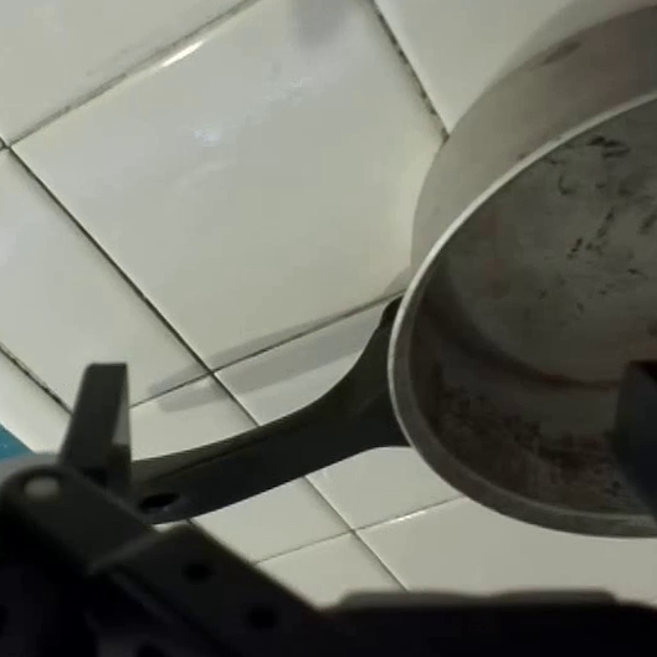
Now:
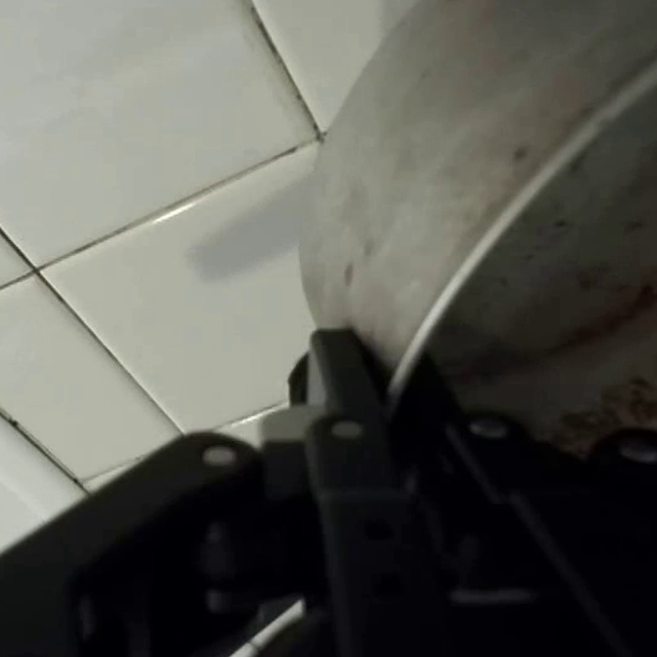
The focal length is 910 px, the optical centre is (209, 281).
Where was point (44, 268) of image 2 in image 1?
[218, 370]
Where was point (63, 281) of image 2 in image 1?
[235, 381]
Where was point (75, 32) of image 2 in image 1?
[260, 155]
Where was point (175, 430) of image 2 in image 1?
[340, 518]
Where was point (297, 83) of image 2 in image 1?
hidden
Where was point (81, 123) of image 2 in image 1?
[262, 237]
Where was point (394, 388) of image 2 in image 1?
on the gripper
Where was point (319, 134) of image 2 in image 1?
hidden
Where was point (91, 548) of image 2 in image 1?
on the gripper
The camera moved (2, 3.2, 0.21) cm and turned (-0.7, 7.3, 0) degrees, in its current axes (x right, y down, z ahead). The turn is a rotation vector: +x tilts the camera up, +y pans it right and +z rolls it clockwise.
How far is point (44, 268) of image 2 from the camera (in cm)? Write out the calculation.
Match in image 1: (218, 370)
Lens distortion: small
With the camera's turn undone = (218, 370) rotated by (0.7, -7.3, 0) degrees = (102, 359)
Shift in y = 359 − 268 = 91 px
Pixels from centre = 359 − 281 = 78 px
Depth = (focal length × move down − pixels from centre × move ahead) ÷ shift = (910 × 3.2 − 78 × 0.21) ÷ 91 = (2912 − 16.38) ÷ 91 = 2895.62 ÷ 91 = 31.8 cm
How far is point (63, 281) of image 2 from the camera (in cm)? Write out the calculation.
Match in image 1: (235, 381)
Lens distortion: small
With the camera's turn undone = (235, 381) rotated by (0.7, -7.3, 0) degrees = (119, 370)
Shift in y = 370 − 281 = 89 px
Pixels from centre = 370 − 281 = 89 px
Depth = (focal length × move down − pixels from centre × move ahead) ÷ shift = (910 × 3.2 − 89 × 0.21) ÷ 89 = (2912 − 18.69) ÷ 89 = 2893.31 ÷ 89 = 32.5 cm
